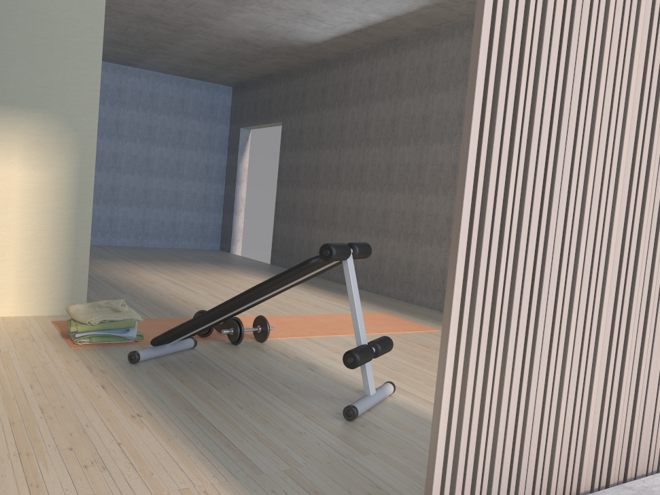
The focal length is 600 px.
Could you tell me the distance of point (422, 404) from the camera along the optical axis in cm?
291

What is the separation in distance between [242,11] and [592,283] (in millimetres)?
5386

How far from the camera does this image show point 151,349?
323 centimetres

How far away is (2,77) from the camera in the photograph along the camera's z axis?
3.79m

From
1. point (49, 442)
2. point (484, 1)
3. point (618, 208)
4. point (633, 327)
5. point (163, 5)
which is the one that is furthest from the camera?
point (163, 5)

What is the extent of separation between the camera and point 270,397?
2.81m

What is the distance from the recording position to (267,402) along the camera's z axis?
8.96 ft

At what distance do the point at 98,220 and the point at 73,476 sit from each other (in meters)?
7.92

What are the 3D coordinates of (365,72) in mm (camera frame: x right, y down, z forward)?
(409, -2028, 6993)

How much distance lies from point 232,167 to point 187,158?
2.43 ft

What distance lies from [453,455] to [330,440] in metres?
1.19

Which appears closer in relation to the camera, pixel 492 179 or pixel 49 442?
pixel 492 179

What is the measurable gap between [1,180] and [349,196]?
4.06 meters

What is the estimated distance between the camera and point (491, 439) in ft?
4.29

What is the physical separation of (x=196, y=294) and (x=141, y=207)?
178 inches

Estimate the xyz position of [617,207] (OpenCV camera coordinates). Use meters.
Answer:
(0.70, -0.10, 1.47)

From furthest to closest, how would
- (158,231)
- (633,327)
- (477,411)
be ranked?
1. (158,231)
2. (633,327)
3. (477,411)

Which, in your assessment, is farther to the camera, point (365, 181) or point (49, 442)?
point (365, 181)

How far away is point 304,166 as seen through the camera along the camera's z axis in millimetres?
8077

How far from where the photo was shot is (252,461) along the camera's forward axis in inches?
82.9

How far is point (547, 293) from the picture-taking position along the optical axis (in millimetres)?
1353

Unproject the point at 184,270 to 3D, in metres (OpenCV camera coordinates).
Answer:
(-1.73, 0.27, 7.17)

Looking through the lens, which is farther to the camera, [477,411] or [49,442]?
[49,442]
